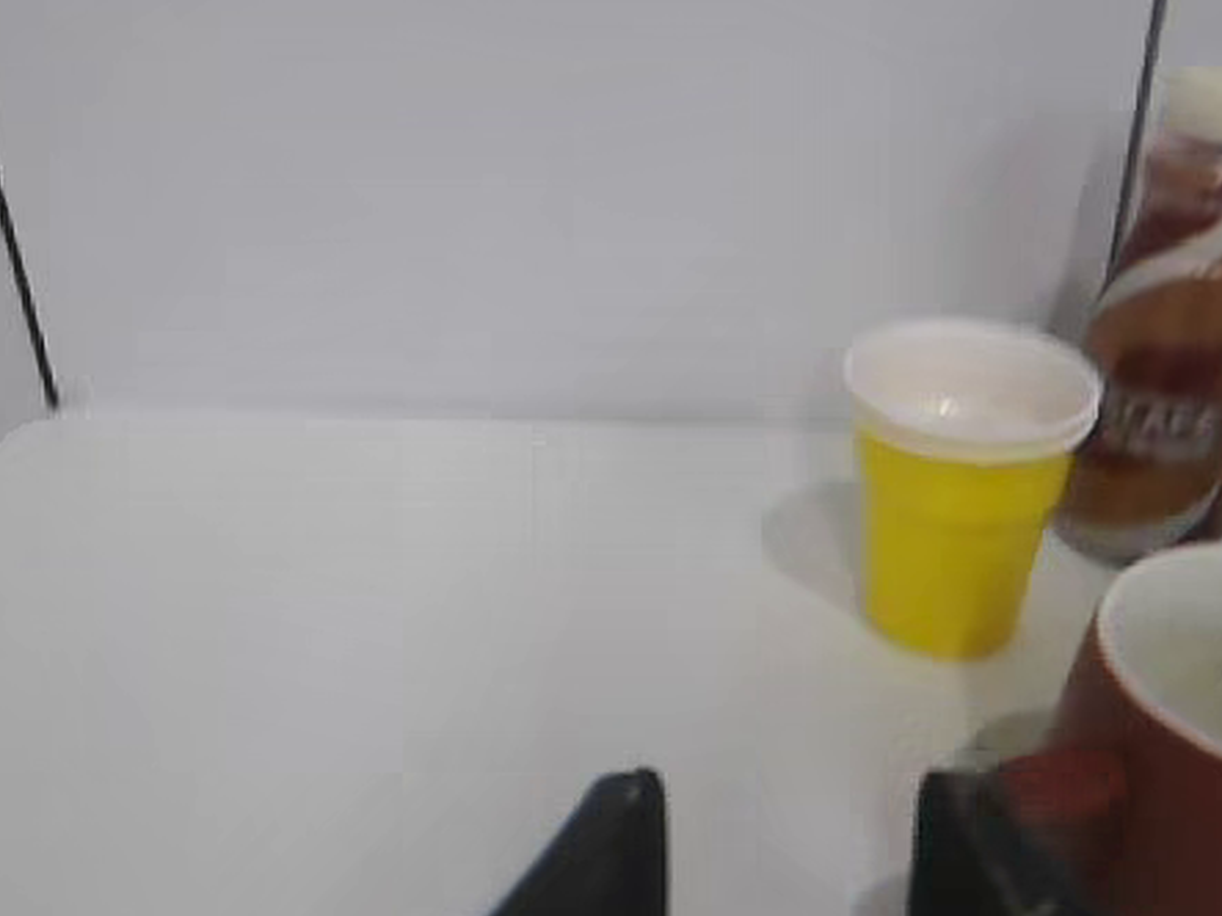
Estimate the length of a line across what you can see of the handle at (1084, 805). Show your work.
Real size ≈ 2.2 cm
Endpoints: (1033, 754), (1117, 838)
Size in pixels = sqrt((1117 - 1033)^2 + (838 - 754)^2) = 119 px
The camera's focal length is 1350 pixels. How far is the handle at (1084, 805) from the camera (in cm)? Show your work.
Distance from the camera = focal length * real size / size in pixels = 1350 * 2.2 / 119 = 25.0 cm
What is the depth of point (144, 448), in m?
0.486
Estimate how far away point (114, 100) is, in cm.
45.2
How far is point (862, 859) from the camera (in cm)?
32.9
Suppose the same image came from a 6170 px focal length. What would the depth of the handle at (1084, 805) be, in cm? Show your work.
Distance from the camera = focal length * real size / size in pixels = 6170 * 2.2 / 119 = 114.1 cm
